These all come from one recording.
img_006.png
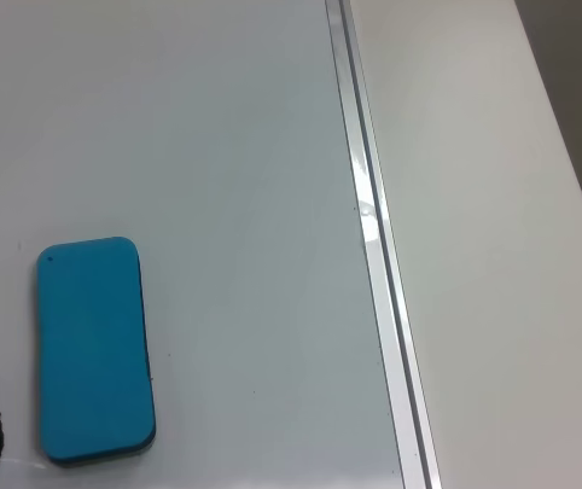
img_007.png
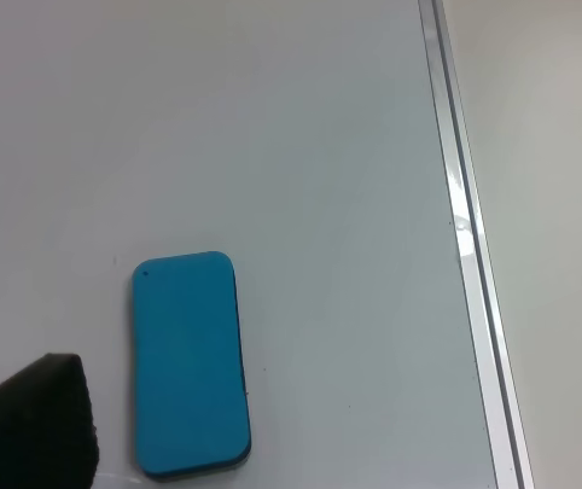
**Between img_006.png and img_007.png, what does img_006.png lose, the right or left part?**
left

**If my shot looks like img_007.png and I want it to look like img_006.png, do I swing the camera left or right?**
right

